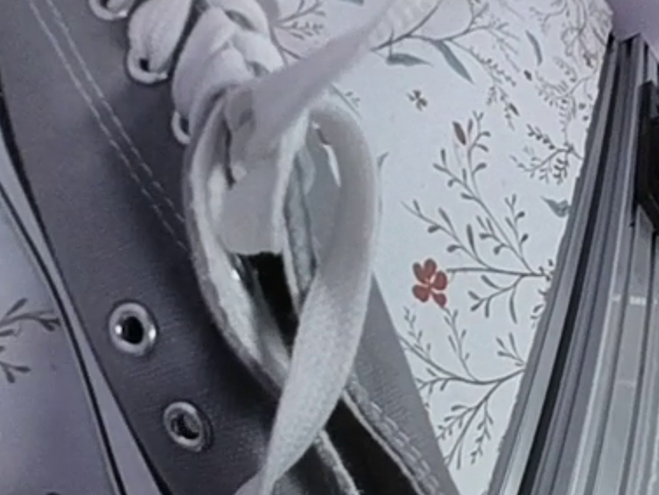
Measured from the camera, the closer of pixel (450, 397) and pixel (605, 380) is pixel (450, 397).
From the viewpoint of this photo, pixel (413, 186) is 217 mm away.
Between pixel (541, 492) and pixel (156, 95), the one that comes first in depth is pixel (156, 95).
